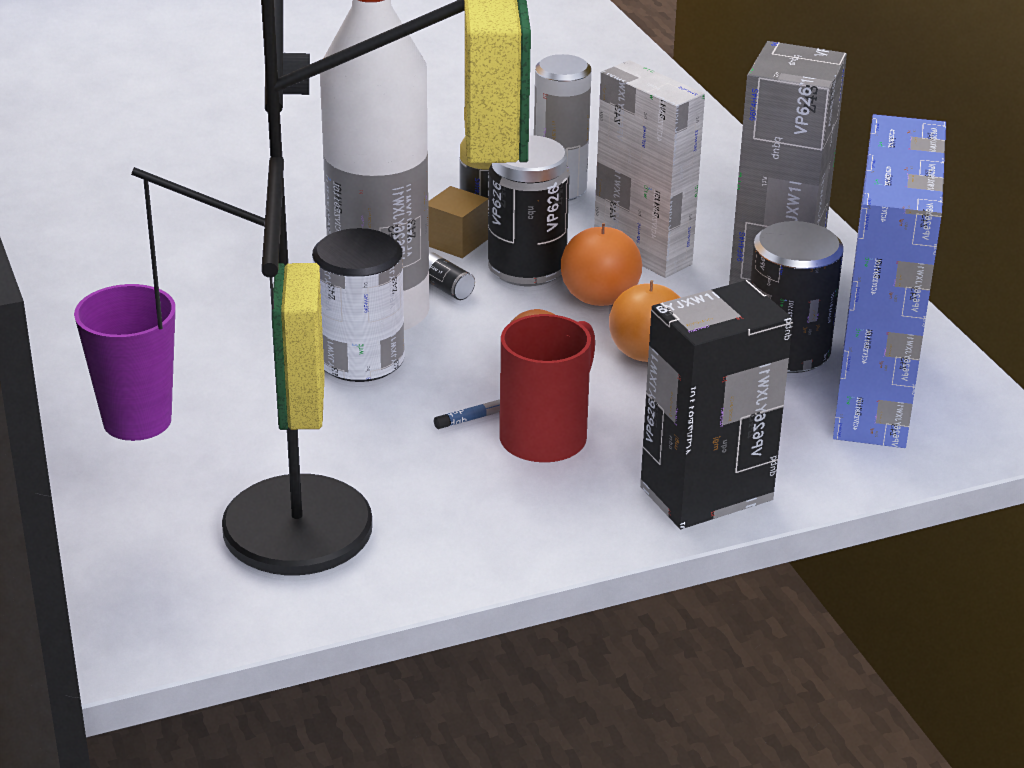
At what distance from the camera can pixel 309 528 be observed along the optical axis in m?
1.500

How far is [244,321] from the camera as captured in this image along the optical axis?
5.780 feet

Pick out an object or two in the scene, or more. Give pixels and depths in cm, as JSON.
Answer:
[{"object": "mug", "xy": [545, 388], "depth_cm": 155.6}, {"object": "sponge", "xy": [298, 346], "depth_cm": 124.3}]

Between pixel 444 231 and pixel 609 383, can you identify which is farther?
pixel 444 231

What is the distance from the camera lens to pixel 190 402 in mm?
1658

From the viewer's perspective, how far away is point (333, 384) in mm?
1683

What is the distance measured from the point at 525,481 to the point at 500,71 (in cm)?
41.7

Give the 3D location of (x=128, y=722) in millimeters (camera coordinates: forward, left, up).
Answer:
(1381, 263, -232)

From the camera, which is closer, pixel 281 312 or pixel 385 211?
pixel 281 312

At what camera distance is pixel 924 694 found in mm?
2486

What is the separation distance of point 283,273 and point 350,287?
36.5 cm

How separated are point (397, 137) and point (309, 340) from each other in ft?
1.454

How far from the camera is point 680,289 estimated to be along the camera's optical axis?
181.6 centimetres

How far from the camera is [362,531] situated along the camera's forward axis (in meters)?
1.498

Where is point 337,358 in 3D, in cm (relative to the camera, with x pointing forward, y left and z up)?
(167.3, 14.5, 2.1)

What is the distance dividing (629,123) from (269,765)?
3.395ft

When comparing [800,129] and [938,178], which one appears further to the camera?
[800,129]

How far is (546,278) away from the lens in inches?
71.28
